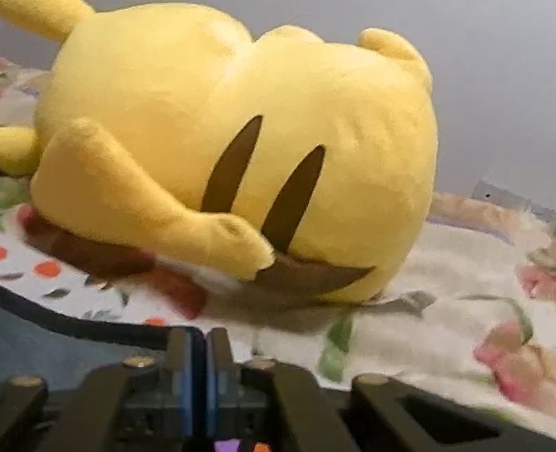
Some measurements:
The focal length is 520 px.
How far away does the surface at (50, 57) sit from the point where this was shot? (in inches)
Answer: The surface at (50, 57) sits about 63.6 in away.
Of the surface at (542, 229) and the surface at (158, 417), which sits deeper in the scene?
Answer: The surface at (542, 229), by depth.
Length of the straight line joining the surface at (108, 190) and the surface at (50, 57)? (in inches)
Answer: Approximately 60.1 in.
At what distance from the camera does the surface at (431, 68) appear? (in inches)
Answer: Depth: 53.5 in.
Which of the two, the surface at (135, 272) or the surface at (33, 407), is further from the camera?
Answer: The farther one is the surface at (135, 272).
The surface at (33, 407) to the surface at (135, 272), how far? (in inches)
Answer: 14.6 in or so.
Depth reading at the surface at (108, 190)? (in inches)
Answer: Somewhere near 14.2 in.
